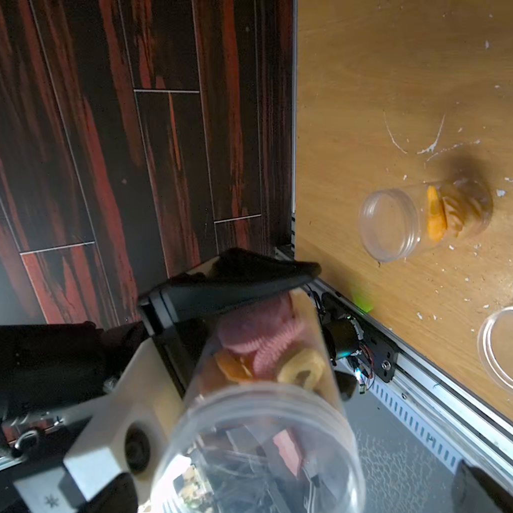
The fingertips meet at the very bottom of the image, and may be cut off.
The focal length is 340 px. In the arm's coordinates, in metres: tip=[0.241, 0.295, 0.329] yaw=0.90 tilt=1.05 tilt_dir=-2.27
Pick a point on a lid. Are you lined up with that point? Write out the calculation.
Lid: pixel (261, 486)
Spot straight below the gripper: (321, 474)
Error right in the picture ≈ -0.009 m
Error up in the picture ≈ -0.006 m
Picture right, in the arm's axes = (cos(yaw), sin(yaw)) = (cos(0.90), sin(0.90)) = (0.622, 0.783)
Picture up, in the arm's axes = (-sin(yaw), cos(yaw)) = (-0.783, 0.622)
Move = error right · picture right + error up · picture up = -0.009 · (0.622, 0.783) + (-0.006) · (-0.783, 0.622) = (-0.001, -0.011) m
Target = tip + move = (0.241, 0.295) + (-0.001, -0.011) = (0.240, 0.284) m
Length of the move = √((-0.001)² + (-0.011)²) = 0.011 m
Lined up (within 0.02 m)? 0.011 < 0.02, so yes
